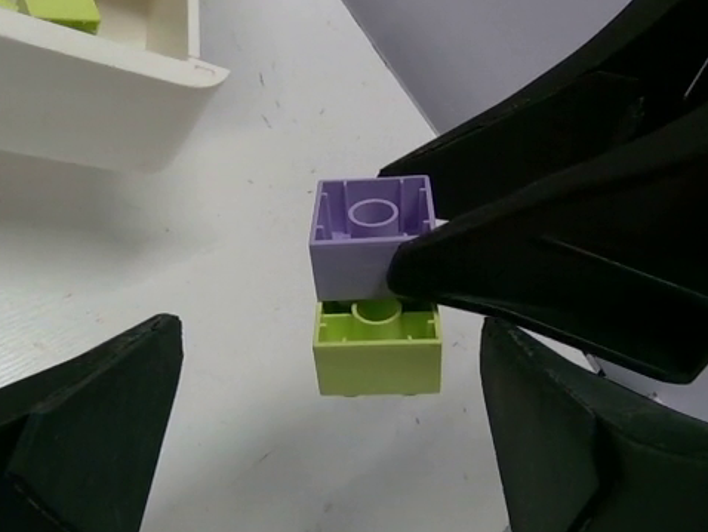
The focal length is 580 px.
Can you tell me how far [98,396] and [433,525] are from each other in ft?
1.16

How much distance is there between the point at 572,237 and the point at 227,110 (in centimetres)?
37.3

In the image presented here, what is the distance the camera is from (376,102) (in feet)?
1.86

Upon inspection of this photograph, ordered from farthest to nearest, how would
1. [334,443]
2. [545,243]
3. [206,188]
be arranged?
[206,188], [334,443], [545,243]

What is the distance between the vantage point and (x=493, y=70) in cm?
59.8

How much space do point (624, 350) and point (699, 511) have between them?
0.10m

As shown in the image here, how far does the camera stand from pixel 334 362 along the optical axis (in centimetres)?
14.9

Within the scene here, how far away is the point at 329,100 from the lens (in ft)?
1.74

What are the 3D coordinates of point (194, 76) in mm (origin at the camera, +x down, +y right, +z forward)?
(-83, -69, 252)

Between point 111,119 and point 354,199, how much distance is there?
15.2 cm

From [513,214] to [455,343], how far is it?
0.37 metres

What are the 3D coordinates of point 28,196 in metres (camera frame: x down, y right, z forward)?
(-0.041, -0.192, 0.340)

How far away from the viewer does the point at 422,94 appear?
634mm

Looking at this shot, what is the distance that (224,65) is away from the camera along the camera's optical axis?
47.4 centimetres

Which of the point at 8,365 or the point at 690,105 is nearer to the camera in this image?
the point at 690,105

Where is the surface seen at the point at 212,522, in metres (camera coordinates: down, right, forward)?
(0.143, -0.079, 0.323)

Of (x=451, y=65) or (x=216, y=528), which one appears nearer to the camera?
(x=216, y=528)

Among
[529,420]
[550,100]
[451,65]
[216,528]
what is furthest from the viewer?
[451,65]

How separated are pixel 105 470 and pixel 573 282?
0.11 metres

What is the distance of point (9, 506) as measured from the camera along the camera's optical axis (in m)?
0.08

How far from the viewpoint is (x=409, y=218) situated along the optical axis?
0.530 ft

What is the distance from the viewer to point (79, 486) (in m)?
0.09

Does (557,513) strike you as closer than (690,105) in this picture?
Yes
